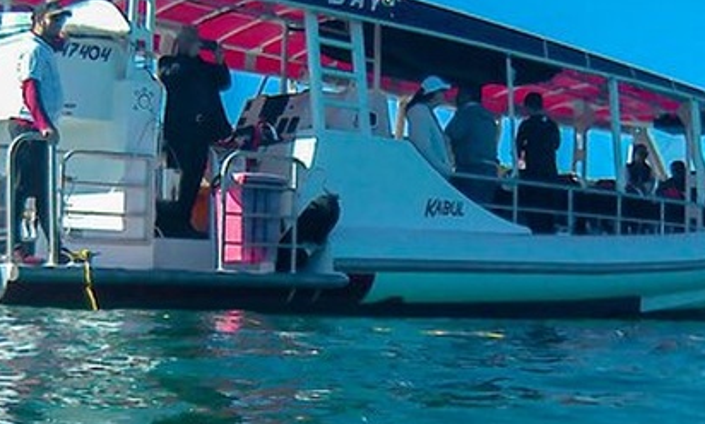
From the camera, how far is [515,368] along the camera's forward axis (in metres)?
6.43

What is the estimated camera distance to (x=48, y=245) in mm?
7994

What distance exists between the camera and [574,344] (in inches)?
329

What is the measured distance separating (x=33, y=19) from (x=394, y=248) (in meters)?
3.36

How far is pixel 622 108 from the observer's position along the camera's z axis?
609 inches

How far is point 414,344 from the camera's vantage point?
7388mm

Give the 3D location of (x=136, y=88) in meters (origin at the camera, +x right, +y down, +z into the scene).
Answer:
(-1.61, -0.93, 9.43)

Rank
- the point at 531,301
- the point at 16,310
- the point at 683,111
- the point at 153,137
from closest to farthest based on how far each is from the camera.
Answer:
the point at 16,310 → the point at 153,137 → the point at 531,301 → the point at 683,111

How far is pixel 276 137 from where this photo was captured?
1045 cm

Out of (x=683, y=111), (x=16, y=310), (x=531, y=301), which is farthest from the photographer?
(x=683, y=111)

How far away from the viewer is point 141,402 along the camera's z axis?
14.7 ft

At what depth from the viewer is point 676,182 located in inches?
595

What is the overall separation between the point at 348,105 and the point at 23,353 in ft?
17.5

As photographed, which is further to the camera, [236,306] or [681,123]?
[681,123]

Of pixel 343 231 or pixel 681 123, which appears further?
pixel 681 123

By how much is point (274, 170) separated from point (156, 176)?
1152mm

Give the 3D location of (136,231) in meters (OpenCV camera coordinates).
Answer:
(-1.59, 0.14, 9.36)

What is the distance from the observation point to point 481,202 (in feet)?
38.3

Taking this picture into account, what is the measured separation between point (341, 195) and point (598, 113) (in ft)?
21.2

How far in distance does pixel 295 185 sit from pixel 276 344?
3.04 m

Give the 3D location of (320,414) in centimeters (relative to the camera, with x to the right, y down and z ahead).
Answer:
(-11, 72, 449)

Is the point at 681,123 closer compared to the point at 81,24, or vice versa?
the point at 81,24

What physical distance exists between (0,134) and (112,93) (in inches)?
37.1
